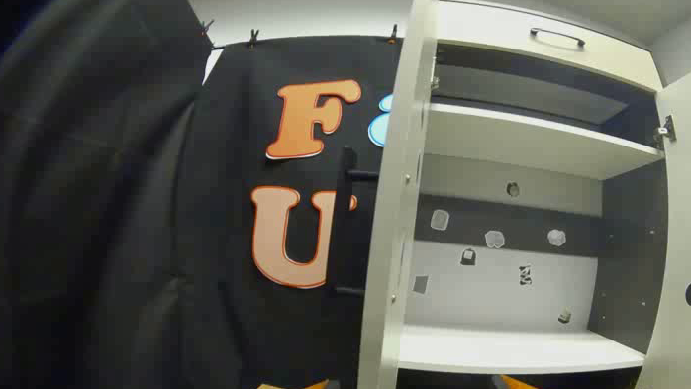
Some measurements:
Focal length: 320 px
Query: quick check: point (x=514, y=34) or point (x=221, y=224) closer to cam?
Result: point (x=514, y=34)
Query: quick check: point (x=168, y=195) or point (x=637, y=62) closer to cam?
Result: point (x=637, y=62)
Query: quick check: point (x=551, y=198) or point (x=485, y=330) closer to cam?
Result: point (x=485, y=330)
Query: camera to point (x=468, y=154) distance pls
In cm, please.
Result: 66.6 centimetres
